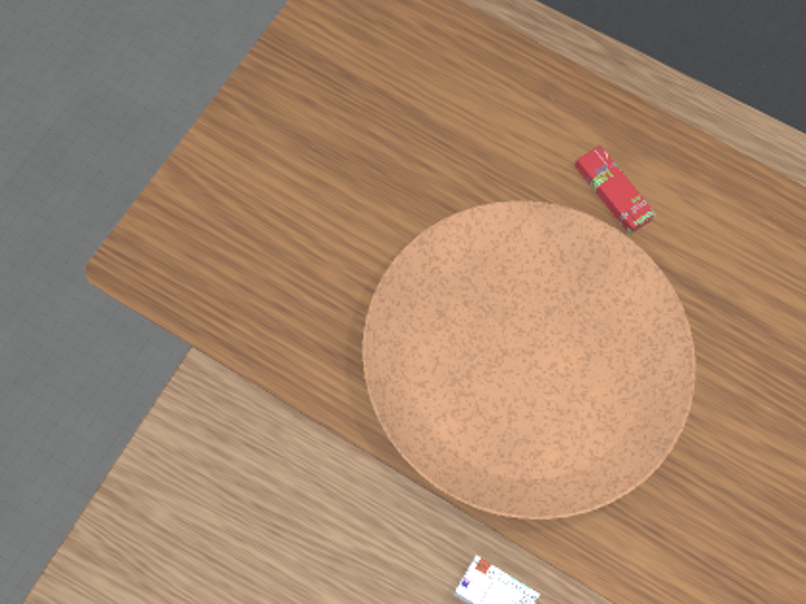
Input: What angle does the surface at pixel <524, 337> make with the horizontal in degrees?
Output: 0 degrees
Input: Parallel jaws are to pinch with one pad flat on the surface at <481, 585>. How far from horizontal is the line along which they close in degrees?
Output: 90 degrees
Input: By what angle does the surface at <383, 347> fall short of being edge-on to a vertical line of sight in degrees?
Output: 59 degrees
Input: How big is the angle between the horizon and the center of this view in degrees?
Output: 69 degrees
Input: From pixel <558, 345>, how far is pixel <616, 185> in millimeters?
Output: 145 mm
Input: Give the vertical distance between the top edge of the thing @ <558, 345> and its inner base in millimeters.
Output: 21 mm
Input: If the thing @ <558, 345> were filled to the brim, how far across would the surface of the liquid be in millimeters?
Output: 252 mm
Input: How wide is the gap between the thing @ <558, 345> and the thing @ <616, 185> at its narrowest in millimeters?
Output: 17 mm
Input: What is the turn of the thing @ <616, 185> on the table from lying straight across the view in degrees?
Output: 56 degrees
